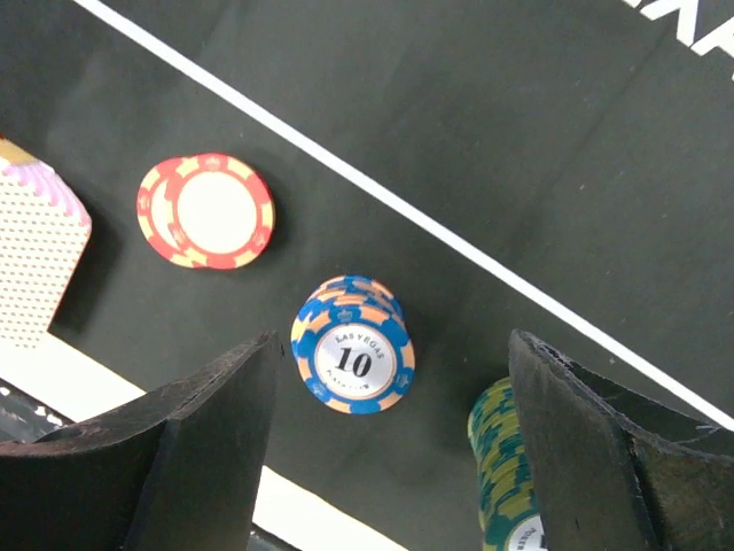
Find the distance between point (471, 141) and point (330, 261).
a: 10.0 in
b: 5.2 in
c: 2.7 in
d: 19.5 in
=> c
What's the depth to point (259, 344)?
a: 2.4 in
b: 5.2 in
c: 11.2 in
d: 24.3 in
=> b
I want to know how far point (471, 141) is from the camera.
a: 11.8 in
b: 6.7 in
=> b
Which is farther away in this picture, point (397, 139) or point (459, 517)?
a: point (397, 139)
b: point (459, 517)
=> b
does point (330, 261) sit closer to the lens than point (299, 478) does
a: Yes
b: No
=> a
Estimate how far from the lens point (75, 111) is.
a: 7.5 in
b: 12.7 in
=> a
